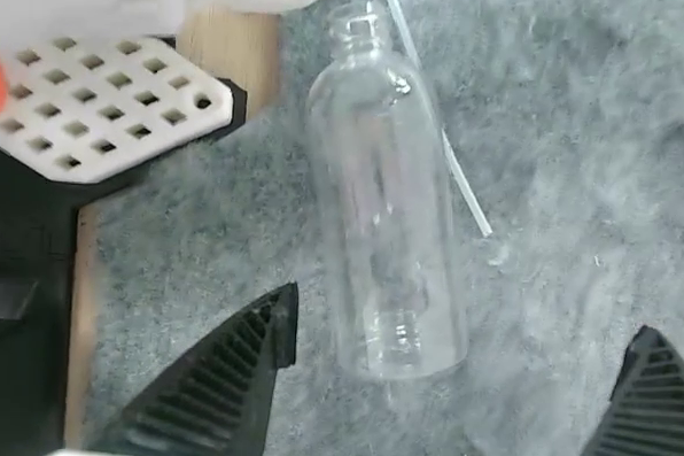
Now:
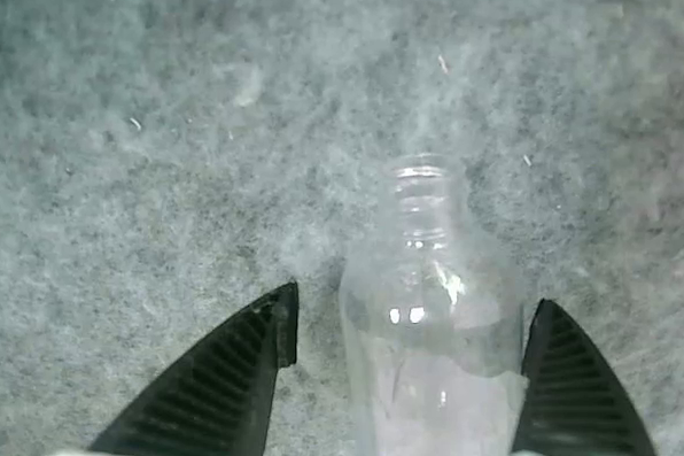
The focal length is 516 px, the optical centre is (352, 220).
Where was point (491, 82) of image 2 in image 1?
[633, 281]
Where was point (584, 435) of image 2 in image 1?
on the gripper
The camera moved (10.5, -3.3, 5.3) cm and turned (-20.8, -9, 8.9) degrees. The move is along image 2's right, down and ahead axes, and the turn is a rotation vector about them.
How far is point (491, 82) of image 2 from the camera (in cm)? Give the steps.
In image 1: (633, 281)
Lens distortion: small
With the camera's turn undone = (633, 281) rotated by (20.8, 9, -8.9) degrees = (756, 28)
Parallax in x = 756 - 491 = 265 px
Pixels from centre = 756 - 352 = 404 px
Depth = (focal length × move right - pixels from centre × move ahead) / parallax = (516 × 10.5 - 404 × 5.3) / 265 = (5418 - 2141.2) / 265 = 3276.8 / 265 = 12.4 cm
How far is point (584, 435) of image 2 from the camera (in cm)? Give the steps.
In image 1: it moves with the camera, so can't triangulate
Depth by eye ≈ 8.3 cm
